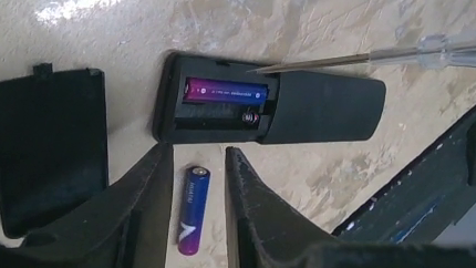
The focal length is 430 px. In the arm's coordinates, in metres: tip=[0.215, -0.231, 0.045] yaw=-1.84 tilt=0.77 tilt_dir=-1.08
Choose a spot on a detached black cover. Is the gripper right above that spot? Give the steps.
Detached black cover: pixel (47, 146)
Where the gripper would land: (153, 121)
Error right in the picture ≈ -0.042 m
Error up in the picture ≈ 0.003 m
Picture right, in the arm's axes = (cos(yaw), sin(yaw)) = (cos(-1.84), sin(-1.84)) = (-0.266, -0.964)
Picture up, in the arm's axes = (-sin(yaw), cos(yaw)) = (0.964, -0.266)
Move = error right · picture right + error up · picture up = -0.042 · (-0.266, -0.964) + 0.003 · (0.964, -0.266) = (0.014, 0.040) m
New position = tip + move = (0.215, -0.231) + (0.014, 0.040) = (0.229, -0.191) m
Distance to move = √(0.014² + 0.040²) = 0.042 m
Lined up (within 0.02 m)? 0.042 ≥ 0.02, so no
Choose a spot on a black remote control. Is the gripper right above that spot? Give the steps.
Black remote control: pixel (272, 107)
Where the gripper would land: (153, 121)
Error right in the picture ≈ 0.058 m
Error up in the picture ≈ -0.006 m, ignoring height (the point only appears above the landing spot because of the viewpoint)
Picture right, in the arm's axes = (cos(yaw), sin(yaw)) = (cos(-1.84), sin(-1.84)) = (-0.266, -0.964)
Picture up, in the arm's axes = (-sin(yaw), cos(yaw)) = (0.964, -0.266)
Move = error right · picture right + error up · picture up = 0.058 · (-0.266, -0.964) + (-0.006) · (0.964, -0.266) = (-0.021, -0.054) m
New position = tip + move = (0.215, -0.231) + (-0.021, -0.054) = (0.194, -0.285) m
Distance to move = √((-0.021)² + (-0.054)²) = 0.058 m
Lined up (within 0.02 m)? 0.058 ≥ 0.02, so no
